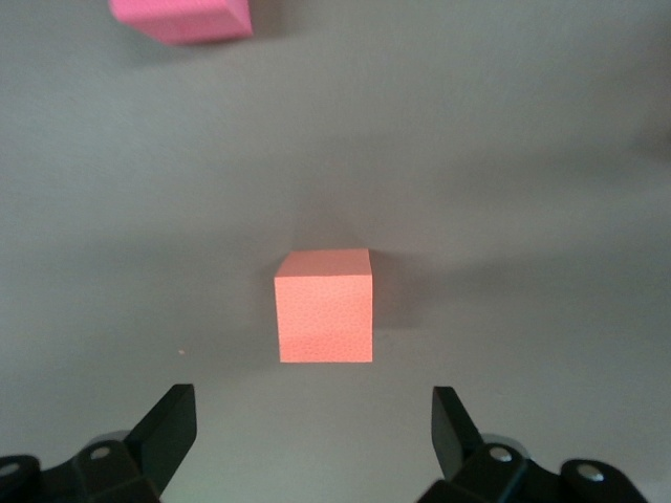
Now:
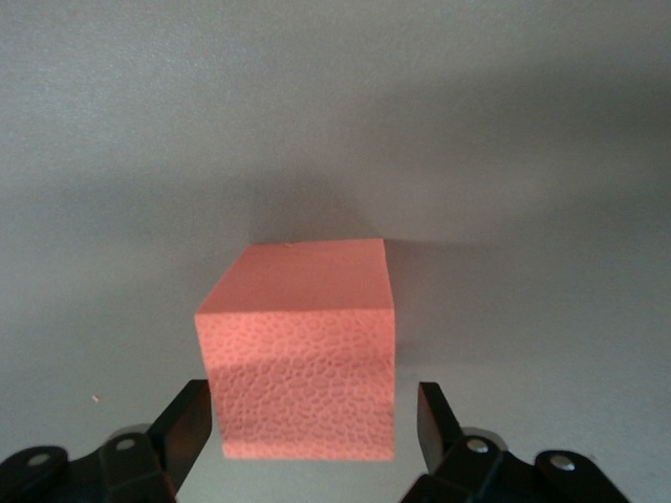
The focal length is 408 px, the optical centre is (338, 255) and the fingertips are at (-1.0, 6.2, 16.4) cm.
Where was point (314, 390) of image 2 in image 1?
[331, 319]
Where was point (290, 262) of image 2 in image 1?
[317, 259]
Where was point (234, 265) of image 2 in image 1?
[286, 259]
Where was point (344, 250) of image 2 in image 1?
[346, 254]
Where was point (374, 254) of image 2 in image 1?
[363, 256]
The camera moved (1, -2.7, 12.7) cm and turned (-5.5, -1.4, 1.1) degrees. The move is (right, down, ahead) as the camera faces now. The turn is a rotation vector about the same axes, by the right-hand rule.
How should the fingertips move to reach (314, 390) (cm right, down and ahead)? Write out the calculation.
Same point in image 1: (331, 319)
Lens distortion: small
With the camera's turn undone = (331, 319) rotated by (5.5, 1.4, -1.1) degrees = (342, 279)
Disparity in y = 279 − 390 = -111 px
Pixels from centre = 279 − 255 = 24 px
Depth = (focal length × move down − pixels from centre × move ahead) / disparity = (408 × (-2.7) − 24 × 12.7) / (-111) = (-1101.6 − 304.8) / (-111) = -1406.4 / (-111) = 12.7 cm
Right of the camera = (x − centre x) × depth / focal length = (314 − 338) × 12.7 / 408 = -0.7 cm
Down from the camera = (y − centre y) × depth / focal length = (390 − 255) × 12.7 / 408 = 4.2 cm
Offset = (right, down, depth) − fingertips = (-0.7, 4.2, 12.7) − (-1.0, 6.2, 16.4) = (0.3, -2.0, -3.7) cm
Between the fingers? no
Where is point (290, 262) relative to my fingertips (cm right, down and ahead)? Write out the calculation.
Same point in image 1: (317, 259)
Lens distortion: small
With the camera's turn undone = (317, 259) rotated by (5.5, 1.4, -1.1) degrees = (327, 220)
Disparity in y = 220 − 262 = -42 px
Pixels from centre = 220 − 255 = -35 px
Depth = (focal length × move down − pixels from centre × move ahead) / disparity = (408 × (-2.7) − (-35) × 12.7) / (-42) = (-1101.6 − (-444.5)) / (-42) = -657.1 / (-42) = 15.6 cm
Right of the camera = (x − centre x) × depth / focal length = (290 − 338) × 15.6 / 408 = -1.8 cm
Down from the camera = (y − centre y) × depth / focal length = (262 − 255) × 15.6 / 408 = 0.3 cm
Offset = (right, down, depth) − fingertips = (-1.8, 0.3, 15.6) − (-1.0, 6.2, 16.4) = (-0.8, -5.9, -0.8) cm
Between the fingers? no
